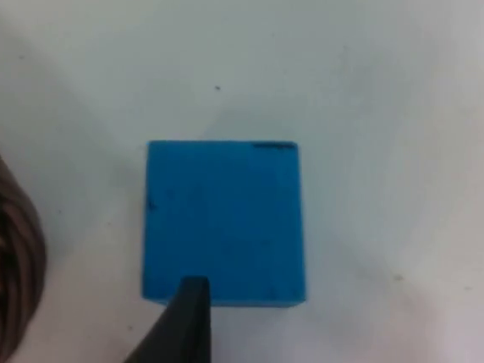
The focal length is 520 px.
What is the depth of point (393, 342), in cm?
18.8
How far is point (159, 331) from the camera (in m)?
0.088
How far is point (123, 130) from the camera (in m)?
0.218
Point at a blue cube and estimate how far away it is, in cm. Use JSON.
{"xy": [223, 208], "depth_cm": 15.7}
